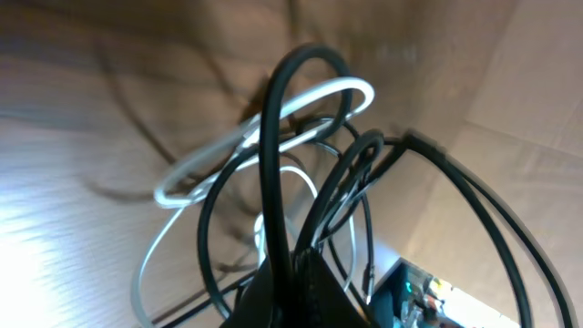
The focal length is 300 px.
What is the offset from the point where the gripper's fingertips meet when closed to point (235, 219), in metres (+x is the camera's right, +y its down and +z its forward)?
(-0.034, -0.001, 0.083)

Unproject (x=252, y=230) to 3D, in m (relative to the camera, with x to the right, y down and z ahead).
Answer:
(-0.028, 0.045, 0.199)

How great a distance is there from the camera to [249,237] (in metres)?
0.20

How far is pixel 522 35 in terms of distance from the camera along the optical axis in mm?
585

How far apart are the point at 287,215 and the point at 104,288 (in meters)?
0.13

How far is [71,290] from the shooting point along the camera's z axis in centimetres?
11.7

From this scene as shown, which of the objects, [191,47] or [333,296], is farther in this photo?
[191,47]

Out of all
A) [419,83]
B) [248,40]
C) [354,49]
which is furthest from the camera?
[419,83]

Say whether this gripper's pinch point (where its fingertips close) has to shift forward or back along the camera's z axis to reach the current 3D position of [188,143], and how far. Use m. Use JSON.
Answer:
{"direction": "forward", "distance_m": 0.034}

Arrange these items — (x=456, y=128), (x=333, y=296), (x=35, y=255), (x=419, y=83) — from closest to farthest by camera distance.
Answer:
(x=333, y=296) → (x=35, y=255) → (x=419, y=83) → (x=456, y=128)

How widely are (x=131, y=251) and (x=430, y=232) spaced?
79.4cm

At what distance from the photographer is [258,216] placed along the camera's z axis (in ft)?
0.64

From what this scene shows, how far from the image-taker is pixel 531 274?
2.139ft

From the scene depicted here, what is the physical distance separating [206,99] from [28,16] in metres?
0.06

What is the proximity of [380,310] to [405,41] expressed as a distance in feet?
5.64

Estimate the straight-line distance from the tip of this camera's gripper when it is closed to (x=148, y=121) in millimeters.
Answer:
75

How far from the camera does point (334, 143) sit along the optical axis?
0.778ft

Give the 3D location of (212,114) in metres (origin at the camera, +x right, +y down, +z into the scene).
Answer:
(-0.036, -0.022, 0.133)

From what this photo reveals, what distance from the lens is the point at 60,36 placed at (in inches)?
3.21

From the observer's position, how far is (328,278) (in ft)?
0.24

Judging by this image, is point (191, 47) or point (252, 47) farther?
point (252, 47)

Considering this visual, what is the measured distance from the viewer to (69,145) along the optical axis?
95mm

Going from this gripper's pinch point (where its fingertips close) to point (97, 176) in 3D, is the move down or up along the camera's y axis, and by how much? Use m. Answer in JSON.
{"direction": "up", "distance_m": 0.029}

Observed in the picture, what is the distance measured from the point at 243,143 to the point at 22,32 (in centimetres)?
9.2

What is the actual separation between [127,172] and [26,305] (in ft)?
0.19

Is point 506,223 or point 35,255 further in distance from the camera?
point 506,223

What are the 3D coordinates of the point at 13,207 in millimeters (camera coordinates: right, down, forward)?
(-87, 13, 90)
